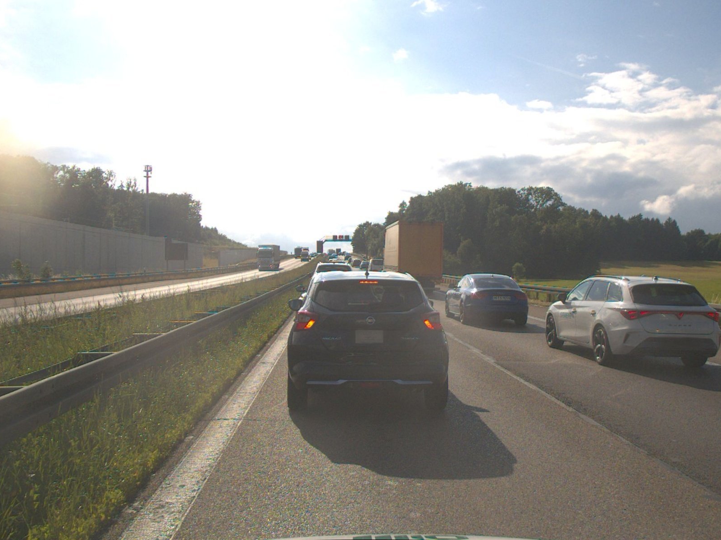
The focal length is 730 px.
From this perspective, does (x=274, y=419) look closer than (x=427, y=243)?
Yes

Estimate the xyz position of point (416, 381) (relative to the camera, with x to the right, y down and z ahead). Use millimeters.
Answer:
(569, 1079, 7387)

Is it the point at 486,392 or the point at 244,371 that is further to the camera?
the point at 244,371

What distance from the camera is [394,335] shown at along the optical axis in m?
7.51

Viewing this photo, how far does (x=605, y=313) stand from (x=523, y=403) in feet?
14.1

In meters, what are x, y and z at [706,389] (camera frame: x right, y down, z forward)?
(4.55, 1.50, 9.50)

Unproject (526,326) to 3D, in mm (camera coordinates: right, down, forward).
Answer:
(4560, 1466, 19949)

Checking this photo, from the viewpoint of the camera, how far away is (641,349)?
11.1 m

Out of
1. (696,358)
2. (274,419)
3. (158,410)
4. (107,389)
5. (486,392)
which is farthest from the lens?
(696,358)

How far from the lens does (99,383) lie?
609cm

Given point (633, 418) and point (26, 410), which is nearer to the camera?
point (26, 410)

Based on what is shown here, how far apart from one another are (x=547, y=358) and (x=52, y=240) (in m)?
60.2

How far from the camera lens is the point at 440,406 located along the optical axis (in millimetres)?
7606

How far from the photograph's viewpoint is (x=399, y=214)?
41.0m

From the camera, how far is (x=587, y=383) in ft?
31.7

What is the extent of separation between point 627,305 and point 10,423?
9.41 m

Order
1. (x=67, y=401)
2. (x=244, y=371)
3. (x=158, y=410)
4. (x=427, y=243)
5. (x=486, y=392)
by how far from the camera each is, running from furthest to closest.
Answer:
(x=427, y=243)
(x=244, y=371)
(x=486, y=392)
(x=158, y=410)
(x=67, y=401)

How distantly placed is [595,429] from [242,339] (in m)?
7.50

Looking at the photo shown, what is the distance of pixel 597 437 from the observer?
21.2ft

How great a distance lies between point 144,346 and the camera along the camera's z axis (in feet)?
24.2

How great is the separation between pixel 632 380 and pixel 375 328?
460 centimetres

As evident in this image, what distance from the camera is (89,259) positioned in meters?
74.3

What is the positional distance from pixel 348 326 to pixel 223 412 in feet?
5.20
